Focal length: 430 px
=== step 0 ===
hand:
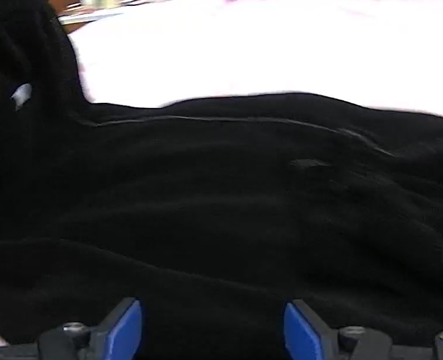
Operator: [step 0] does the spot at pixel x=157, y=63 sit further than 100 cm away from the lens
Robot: no
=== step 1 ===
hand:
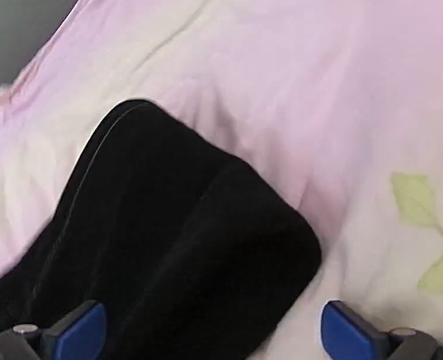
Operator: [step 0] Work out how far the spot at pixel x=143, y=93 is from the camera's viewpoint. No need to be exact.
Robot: 50 cm, roughly.
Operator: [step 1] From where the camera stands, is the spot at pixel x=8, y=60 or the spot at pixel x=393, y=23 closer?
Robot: That's the spot at pixel x=393, y=23.
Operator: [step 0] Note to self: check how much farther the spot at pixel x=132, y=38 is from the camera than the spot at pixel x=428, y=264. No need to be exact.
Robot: About 48 cm further away.
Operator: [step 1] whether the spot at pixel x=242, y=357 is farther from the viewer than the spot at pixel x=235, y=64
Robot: no
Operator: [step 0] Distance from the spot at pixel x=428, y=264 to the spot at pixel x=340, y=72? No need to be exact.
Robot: Best guess: 34 cm.
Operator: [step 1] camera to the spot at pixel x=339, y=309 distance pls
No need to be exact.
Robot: 13 cm or so.
